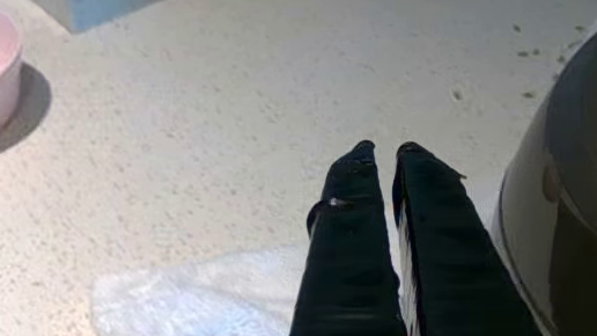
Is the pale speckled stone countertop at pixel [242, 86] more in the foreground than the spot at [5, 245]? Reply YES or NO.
NO

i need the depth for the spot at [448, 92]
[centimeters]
The depth is 49.8 centimeters.

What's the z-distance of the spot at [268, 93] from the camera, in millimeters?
Around 499 millimeters.

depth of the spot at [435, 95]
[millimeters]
About 496 millimeters.

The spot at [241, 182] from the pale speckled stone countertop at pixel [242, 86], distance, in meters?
~0.090 meters

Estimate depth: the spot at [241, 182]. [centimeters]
Roughly 44.0 centimeters from the viewpoint.

